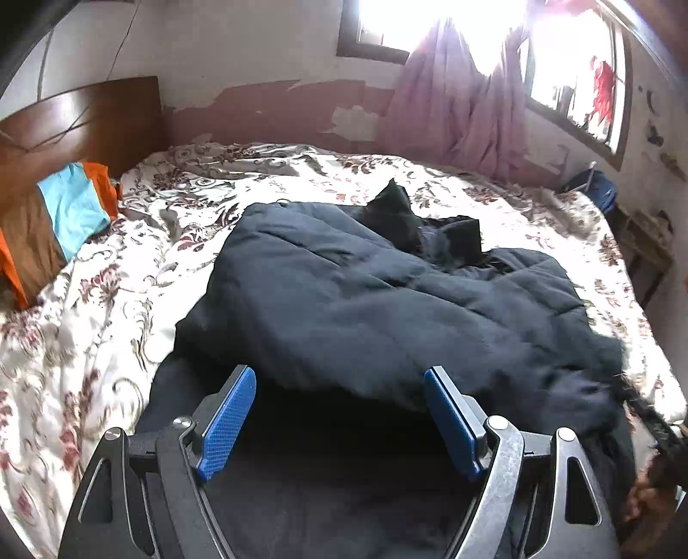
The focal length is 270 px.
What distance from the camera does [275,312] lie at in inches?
6.90

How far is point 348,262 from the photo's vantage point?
0.232 metres

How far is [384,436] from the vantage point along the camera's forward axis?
16.5cm

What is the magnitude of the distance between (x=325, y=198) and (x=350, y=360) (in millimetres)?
392

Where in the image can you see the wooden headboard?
(86, 125)

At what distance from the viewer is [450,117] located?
86.1 cm

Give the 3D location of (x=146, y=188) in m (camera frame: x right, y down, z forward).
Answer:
(-0.699, -0.400, 0.706)

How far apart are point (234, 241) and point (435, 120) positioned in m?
1.073

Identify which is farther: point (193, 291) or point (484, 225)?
point (484, 225)

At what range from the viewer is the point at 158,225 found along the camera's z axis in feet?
1.706

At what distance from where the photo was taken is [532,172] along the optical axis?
0.961 metres

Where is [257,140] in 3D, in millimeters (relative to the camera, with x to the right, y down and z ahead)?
(-388, -747, 1047)

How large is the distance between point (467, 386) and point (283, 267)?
0.532ft

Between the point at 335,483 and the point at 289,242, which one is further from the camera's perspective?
the point at 289,242

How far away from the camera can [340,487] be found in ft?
0.448

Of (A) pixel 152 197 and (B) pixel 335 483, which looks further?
(A) pixel 152 197

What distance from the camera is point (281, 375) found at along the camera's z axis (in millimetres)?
155

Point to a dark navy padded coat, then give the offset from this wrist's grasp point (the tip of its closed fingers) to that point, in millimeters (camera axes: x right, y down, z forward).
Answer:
[366,301], offset (19, -33, 61)

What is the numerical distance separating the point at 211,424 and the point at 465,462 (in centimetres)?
8.1

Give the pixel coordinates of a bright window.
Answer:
(427, 23)

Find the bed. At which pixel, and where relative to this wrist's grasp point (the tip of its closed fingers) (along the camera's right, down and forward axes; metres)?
[128,267], offset (-0.404, -0.095, 0.256)

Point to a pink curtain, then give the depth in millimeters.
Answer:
[465, 112], 827 millimeters
